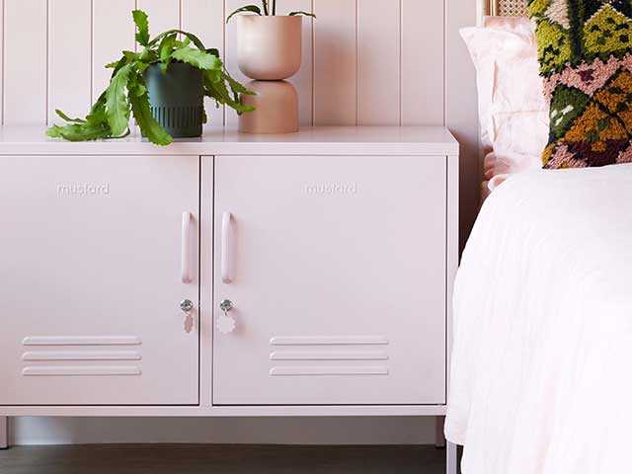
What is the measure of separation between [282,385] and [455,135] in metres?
0.79

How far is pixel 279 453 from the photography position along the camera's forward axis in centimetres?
250

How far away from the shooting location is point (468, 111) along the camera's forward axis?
2.51 meters

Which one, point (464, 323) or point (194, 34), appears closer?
point (464, 323)

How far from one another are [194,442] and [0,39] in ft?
3.53

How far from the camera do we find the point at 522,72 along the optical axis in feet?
7.21

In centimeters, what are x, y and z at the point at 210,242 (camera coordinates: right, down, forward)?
(-21, 1, 210)

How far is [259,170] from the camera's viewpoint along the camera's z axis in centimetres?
207

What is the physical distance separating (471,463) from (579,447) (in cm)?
58

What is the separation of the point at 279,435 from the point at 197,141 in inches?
33.0

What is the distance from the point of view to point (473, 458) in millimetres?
1588

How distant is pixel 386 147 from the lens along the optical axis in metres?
2.07

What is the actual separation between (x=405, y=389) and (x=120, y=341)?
0.59 meters

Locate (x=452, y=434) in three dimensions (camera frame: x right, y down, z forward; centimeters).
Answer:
(26, 37, 195)

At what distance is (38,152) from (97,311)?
337 millimetres

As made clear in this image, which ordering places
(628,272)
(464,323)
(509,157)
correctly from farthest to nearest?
(509,157)
(464,323)
(628,272)

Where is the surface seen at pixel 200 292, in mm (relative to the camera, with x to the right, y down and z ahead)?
(-232, 112, 2104)

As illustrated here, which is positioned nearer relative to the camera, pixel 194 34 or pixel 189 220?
pixel 189 220

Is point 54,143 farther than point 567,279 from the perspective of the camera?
Yes

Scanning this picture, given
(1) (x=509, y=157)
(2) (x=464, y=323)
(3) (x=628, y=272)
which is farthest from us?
(1) (x=509, y=157)

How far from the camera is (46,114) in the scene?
8.23ft

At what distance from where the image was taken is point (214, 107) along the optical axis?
8.22 ft

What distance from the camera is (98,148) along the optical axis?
2061mm
